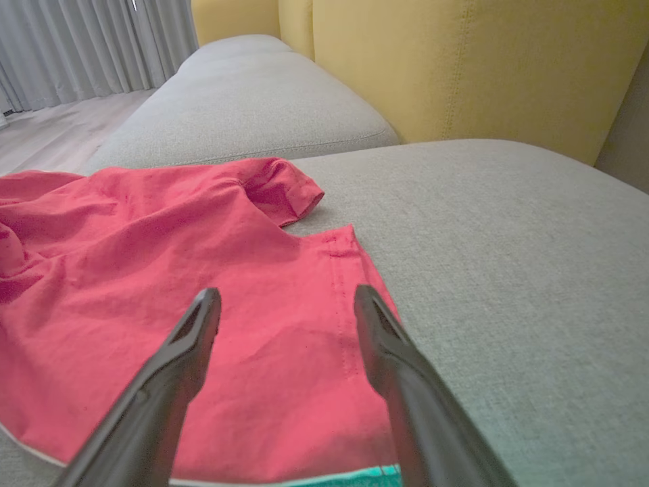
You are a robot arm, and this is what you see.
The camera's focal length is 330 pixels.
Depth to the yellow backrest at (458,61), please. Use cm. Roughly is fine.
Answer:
~49 cm
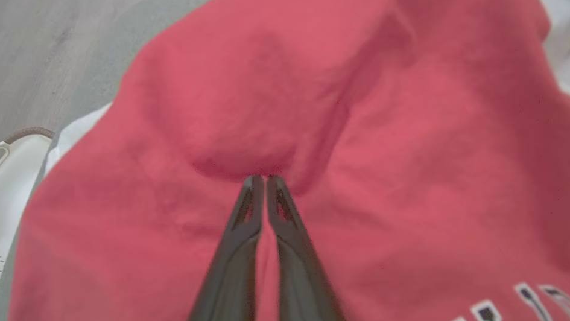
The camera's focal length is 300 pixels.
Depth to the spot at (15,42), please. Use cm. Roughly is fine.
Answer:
~80 cm
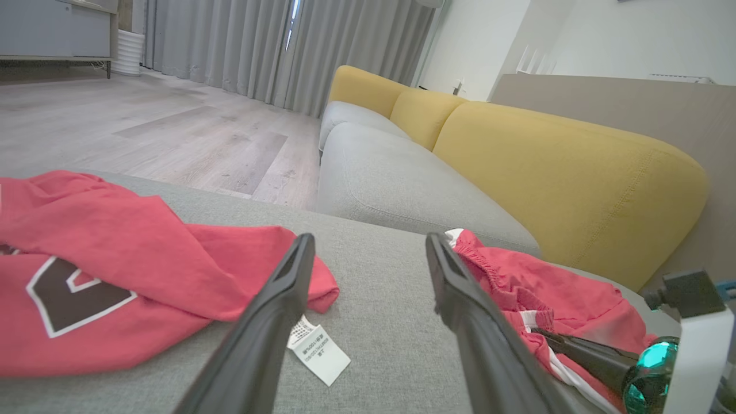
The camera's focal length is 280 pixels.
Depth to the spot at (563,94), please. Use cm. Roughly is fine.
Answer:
~123 cm
